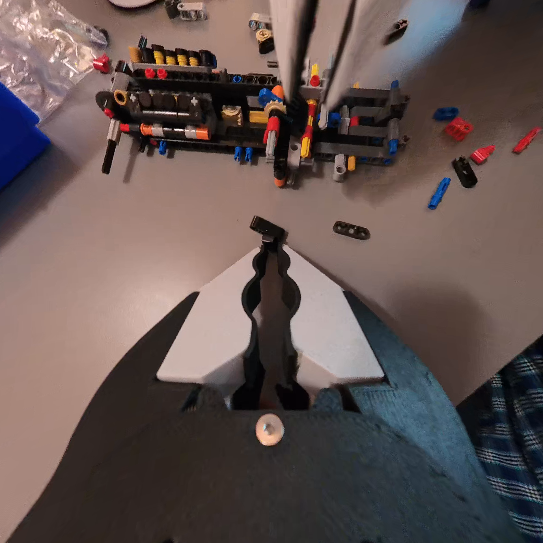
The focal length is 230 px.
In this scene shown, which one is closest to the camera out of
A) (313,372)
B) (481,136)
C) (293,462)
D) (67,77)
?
(293,462)

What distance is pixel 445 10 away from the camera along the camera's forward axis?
0.190 metres

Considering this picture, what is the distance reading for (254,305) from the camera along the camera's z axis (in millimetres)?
108

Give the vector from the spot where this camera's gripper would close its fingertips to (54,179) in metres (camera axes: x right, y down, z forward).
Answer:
(-0.164, -0.054, 0.020)

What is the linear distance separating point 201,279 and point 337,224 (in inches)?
3.86

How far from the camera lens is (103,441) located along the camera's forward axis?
0.166 feet

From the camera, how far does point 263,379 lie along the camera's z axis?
13.9 centimetres

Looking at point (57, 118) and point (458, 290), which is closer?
point (458, 290)

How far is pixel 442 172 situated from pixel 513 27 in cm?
14.7

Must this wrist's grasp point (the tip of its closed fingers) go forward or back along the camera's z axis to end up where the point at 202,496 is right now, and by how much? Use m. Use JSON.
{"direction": "back", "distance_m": 0.111}

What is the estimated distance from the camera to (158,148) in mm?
174

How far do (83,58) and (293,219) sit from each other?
22.4 cm

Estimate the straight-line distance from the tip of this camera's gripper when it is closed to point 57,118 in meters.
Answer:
0.204

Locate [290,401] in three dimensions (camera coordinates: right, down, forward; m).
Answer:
(0.012, 0.077, 0.135)

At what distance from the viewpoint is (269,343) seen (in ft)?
0.468

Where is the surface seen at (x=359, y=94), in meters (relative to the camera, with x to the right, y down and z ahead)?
(0.061, -0.122, 0.158)

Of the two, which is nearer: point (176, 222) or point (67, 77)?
point (176, 222)

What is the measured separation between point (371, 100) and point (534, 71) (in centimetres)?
13.6

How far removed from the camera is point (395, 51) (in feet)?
0.602

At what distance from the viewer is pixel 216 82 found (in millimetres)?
143

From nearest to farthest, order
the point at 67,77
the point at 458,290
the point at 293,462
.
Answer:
the point at 293,462 < the point at 458,290 < the point at 67,77

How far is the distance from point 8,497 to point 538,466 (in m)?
0.344

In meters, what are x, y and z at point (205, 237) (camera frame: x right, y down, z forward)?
(-0.046, -0.023, 0.158)

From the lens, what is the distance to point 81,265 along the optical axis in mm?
157

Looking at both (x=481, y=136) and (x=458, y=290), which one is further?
(x=481, y=136)

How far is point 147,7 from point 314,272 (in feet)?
0.945

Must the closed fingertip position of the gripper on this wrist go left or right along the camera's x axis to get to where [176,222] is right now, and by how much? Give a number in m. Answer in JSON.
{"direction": "left", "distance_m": 0.067}
